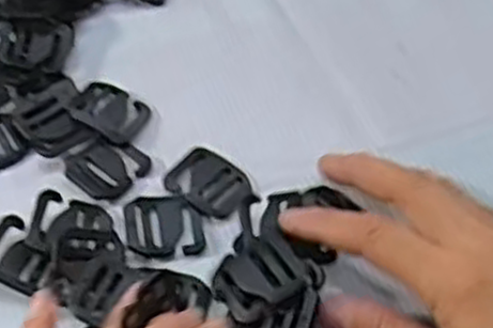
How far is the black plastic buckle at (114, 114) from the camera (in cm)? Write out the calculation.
Edge pixels: (78, 93), (141, 131)
Actual size: about 3.5 cm
Size in the image = sqrt((141 - 78)^2 + (131 - 93)^2) = 74 px
Focal length: about 840 px
Distance from the camera = focal length * actual size / size in the image = 840 * 3.5 / 74 = 39.7 cm
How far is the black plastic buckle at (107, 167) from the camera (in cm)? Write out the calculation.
Edge pixels: (64, 168), (151, 168)
Actual size: about 4.1 cm
Size in the image = 151 - 64 = 87 px
Distance from the camera = focal length * actual size / size in the image = 840 * 4.1 / 87 = 39.6 cm
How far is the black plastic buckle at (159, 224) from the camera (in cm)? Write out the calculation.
Edge pixels: (124, 228), (203, 229)
Actual size: about 3.5 cm
Size in the image = sqrt((203 - 124)^2 + (229 - 228)^2) = 79 px
Distance from the camera = focal length * actual size / size in the image = 840 * 3.5 / 79 = 37.2 cm
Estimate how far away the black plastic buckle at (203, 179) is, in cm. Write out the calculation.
Edge pixels: (185, 155), (251, 201)
Actual size: about 3.7 cm
Size in the image = sqrt((251 - 185)^2 + (201 - 155)^2) = 80 px
Distance from the camera = focal length * actual size / size in the image = 840 * 3.7 / 80 = 38.9 cm
